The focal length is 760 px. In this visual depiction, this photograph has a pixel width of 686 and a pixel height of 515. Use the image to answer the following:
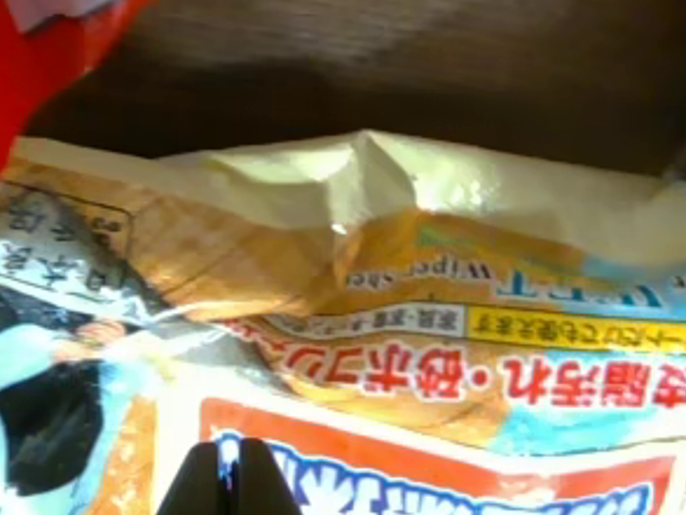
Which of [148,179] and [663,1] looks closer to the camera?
[148,179]

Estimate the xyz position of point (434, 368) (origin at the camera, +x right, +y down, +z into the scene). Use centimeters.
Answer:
(1.3, 1.7, 11.9)

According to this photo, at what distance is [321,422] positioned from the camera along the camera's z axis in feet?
0.391

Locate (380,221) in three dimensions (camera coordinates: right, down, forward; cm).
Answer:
(0.5, -0.6, 12.3)

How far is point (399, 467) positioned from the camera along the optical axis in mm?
125

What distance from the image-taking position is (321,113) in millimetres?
134

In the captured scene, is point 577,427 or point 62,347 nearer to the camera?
point 62,347

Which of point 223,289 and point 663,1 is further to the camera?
point 663,1

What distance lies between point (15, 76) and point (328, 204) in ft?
0.175

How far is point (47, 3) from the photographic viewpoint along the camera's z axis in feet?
0.278

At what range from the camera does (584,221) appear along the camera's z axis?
0.129 m

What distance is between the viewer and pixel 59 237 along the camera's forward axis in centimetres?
10.3

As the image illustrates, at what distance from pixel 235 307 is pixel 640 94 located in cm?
8.2

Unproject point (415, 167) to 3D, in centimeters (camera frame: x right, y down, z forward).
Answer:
(1.1, -1.4, 12.3)

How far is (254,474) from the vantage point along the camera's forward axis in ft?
0.270

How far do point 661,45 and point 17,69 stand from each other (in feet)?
0.350

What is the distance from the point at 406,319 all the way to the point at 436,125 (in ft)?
0.129

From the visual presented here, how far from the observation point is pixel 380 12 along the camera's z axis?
12.6 cm

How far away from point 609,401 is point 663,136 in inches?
1.99

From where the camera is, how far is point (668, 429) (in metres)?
0.134
